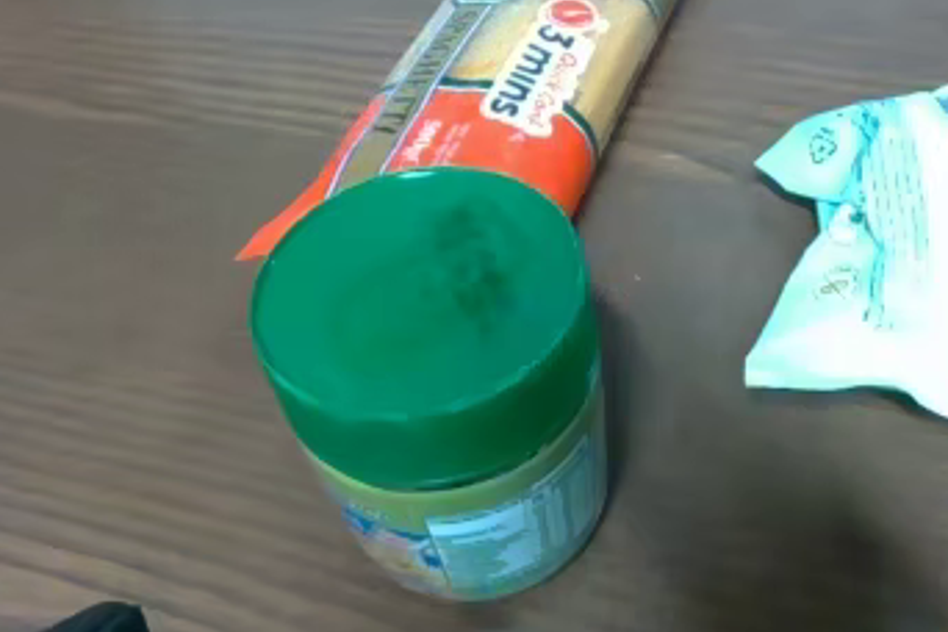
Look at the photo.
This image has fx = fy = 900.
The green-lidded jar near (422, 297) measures 6 cm across.
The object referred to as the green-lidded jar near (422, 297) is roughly 10 cm long.
